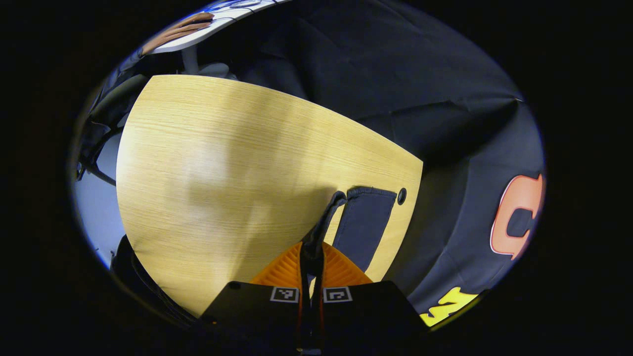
Depth check: is the point at (354, 129) in front of the point at (304, 167) from the camera's point of view?
Nope
Depth-wise, which is further back, the point at (322, 164) or the point at (245, 183)?
The more distant is the point at (322, 164).
Not the pixel distance, the real one: how far is the point at (259, 160) from the point at (304, 167)? In cm, please.
Around 6.8 centimetres.
Compare the depth of the point at (221, 277) and the point at (182, 204). Which is farther?
the point at (221, 277)
Estimate the distance from the camera to the point at (259, 160). In cm, please.
The camera is 19.8 centimetres from the point at (259, 160).
How far do you reckon the point at (221, 277) is from the point at (354, 129)? In cm, please.
roughly 38.3 centimetres
Measure the point at (182, 204) to the point at (322, 164), straight line. In cm, please.
21.8 centimetres or so.
